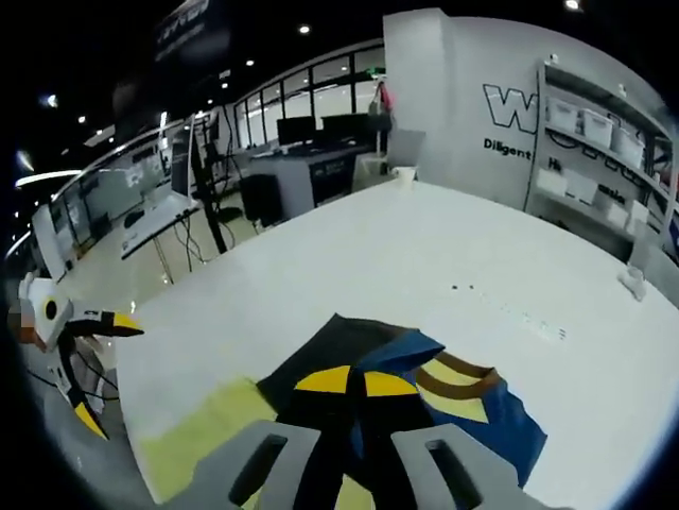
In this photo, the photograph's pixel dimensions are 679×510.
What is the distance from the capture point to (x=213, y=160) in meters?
2.422

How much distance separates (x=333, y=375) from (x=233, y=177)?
15.601 ft

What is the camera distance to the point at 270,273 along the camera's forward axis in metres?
0.423

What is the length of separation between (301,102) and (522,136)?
388.1cm

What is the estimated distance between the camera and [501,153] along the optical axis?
1.716m

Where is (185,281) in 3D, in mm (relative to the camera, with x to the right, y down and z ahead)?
(-388, 35, 416)

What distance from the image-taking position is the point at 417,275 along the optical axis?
0.397 meters

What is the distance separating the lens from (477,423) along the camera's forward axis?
173 millimetres

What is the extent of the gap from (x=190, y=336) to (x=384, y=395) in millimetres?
359

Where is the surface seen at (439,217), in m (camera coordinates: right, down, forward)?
(0.252, -0.140, 0.601)

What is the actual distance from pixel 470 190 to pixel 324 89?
10.114 ft

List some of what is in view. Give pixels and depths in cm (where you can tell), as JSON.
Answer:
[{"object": "garment", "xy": [476, 410], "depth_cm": 18.6}, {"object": "template", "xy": [195, 441]}]

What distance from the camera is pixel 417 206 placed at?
2.197ft

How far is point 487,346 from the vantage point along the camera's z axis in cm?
26.0

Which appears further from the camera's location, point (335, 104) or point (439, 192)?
point (335, 104)

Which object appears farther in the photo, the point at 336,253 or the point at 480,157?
the point at 480,157

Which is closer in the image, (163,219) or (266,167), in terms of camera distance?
(163,219)

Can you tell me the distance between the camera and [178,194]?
1.709 ft
